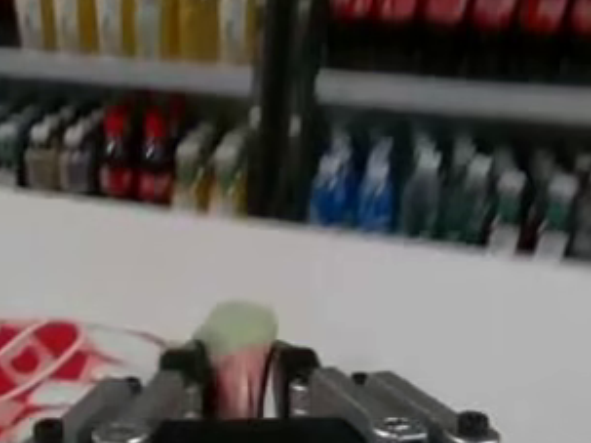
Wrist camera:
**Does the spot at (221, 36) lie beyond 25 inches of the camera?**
yep

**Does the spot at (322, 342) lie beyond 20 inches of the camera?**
nope

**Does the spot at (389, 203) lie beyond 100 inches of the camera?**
nope

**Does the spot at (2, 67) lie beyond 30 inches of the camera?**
yep

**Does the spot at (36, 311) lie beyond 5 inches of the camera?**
yep

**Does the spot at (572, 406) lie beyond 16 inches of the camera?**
nope

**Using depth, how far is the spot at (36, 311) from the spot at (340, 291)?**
6.0 inches

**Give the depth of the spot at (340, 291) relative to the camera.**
13.3 inches

